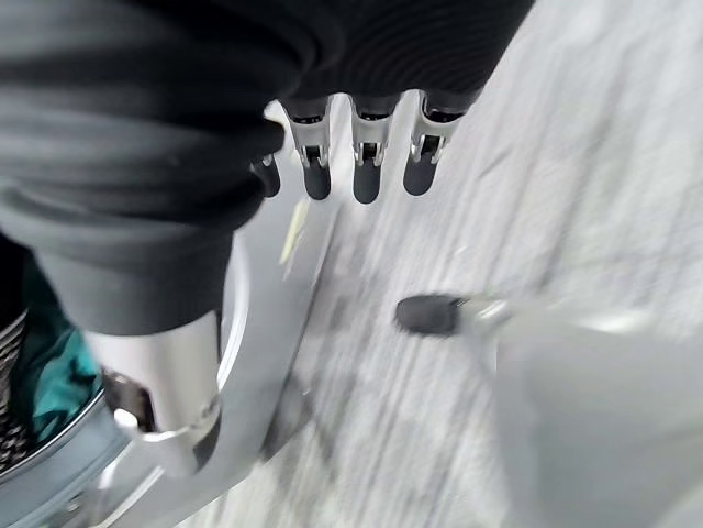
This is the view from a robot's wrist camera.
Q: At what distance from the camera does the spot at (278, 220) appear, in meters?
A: 0.473 m
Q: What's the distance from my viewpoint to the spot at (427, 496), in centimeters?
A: 52.8 cm
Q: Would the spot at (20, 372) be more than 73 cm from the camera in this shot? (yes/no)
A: No
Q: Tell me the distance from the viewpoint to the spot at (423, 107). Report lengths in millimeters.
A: 128 mm
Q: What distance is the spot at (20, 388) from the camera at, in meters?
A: 0.333 m
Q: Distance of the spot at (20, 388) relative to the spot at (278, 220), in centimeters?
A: 32.5 cm
